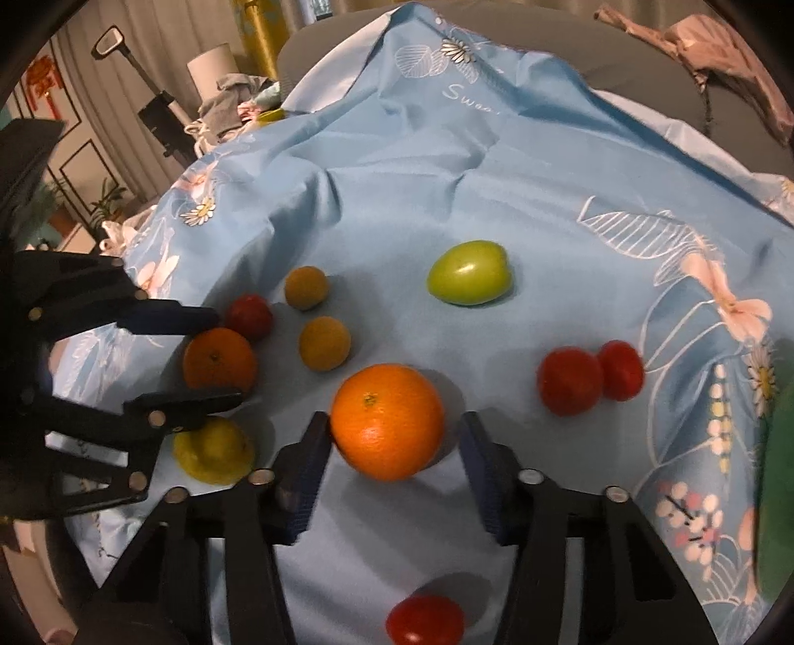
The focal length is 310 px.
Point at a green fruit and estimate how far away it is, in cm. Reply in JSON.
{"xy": [469, 272], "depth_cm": 14.1}
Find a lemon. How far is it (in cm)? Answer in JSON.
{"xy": [214, 450], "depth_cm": 11.0}
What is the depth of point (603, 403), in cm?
12.0
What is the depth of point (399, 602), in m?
0.091
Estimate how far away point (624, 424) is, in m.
0.112
